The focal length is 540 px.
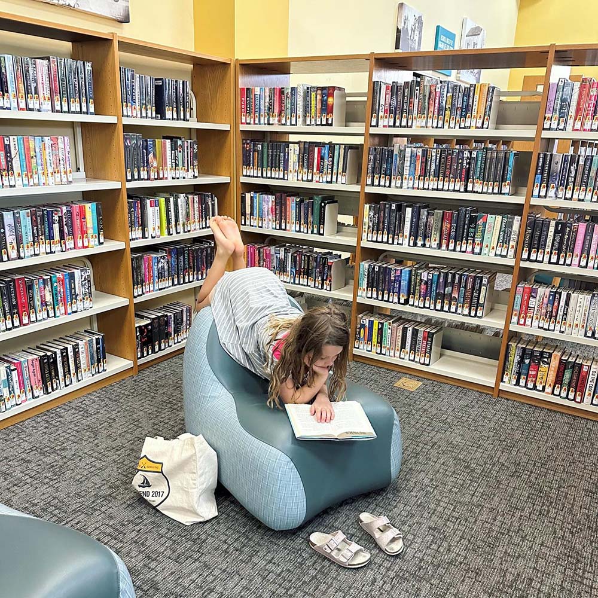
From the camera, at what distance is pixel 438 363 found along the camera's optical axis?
3.48 m

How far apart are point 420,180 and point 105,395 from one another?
2235 millimetres

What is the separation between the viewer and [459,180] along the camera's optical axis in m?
3.12

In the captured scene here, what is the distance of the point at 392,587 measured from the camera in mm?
1841

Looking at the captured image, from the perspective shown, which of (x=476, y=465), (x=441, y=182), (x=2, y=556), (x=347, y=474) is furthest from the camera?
(x=441, y=182)

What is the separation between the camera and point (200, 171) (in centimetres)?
400

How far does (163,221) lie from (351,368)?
153cm

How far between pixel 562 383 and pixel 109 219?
276 centimetres

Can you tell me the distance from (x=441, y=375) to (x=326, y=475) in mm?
1575

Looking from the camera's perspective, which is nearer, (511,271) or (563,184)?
(563,184)

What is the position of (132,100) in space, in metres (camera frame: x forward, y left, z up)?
(3.09, 0.95, 1.13)

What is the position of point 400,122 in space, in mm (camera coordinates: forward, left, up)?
(3227, -604, 1054)

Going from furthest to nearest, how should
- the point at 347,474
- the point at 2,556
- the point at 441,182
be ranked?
the point at 441,182 → the point at 347,474 → the point at 2,556

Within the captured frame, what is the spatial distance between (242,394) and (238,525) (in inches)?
20.2

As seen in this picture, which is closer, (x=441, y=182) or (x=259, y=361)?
(x=259, y=361)

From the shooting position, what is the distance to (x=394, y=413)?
227cm

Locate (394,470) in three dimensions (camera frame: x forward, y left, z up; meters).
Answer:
(2.29, -0.41, -0.73)

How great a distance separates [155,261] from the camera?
3426mm

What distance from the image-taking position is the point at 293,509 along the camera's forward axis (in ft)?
6.43

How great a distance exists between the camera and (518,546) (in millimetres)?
2047

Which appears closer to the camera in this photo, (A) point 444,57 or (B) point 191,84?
(A) point 444,57

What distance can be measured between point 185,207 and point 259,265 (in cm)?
73

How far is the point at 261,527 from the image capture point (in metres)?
2.10
